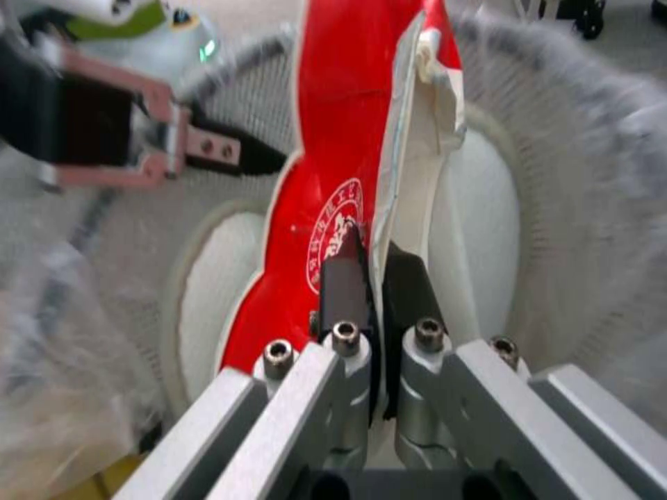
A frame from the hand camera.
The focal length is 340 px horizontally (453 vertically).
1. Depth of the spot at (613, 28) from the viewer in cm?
111.7 centimeters
